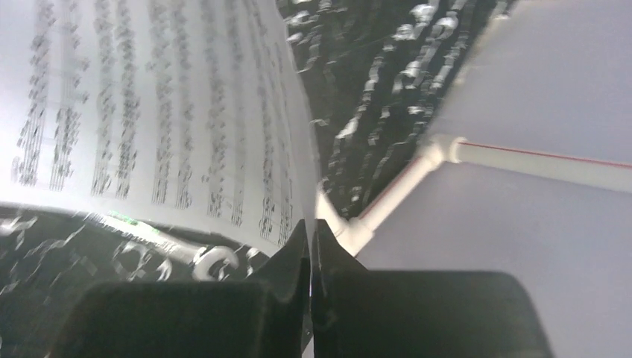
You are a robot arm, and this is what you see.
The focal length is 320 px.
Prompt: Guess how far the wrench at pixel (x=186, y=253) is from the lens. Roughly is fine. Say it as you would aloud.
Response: three hundred one millimetres

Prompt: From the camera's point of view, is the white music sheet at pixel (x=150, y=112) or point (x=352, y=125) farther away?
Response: point (x=352, y=125)

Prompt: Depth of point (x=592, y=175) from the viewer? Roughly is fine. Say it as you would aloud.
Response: two hundred ninety-two millimetres

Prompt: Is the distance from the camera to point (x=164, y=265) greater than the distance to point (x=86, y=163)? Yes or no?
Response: yes

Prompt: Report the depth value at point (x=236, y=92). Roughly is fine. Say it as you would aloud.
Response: two hundred eighty-one millimetres

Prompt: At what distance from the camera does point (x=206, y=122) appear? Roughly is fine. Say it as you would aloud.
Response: two hundred seventy-five millimetres

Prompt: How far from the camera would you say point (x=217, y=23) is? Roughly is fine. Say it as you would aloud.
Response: two hundred sixty-two millimetres

